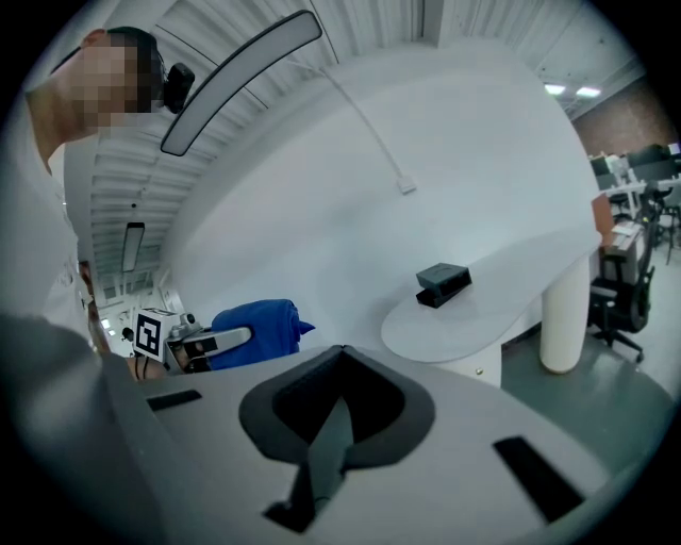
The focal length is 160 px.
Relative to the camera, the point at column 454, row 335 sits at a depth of 0.393 m.
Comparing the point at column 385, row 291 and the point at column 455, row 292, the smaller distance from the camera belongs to the point at column 455, row 292.
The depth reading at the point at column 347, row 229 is 0.951 m.
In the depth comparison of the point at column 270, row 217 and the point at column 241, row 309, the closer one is the point at column 241, row 309.
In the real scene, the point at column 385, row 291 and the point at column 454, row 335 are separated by 0.568 m, point to point.
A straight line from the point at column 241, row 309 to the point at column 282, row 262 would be 0.923 m long.
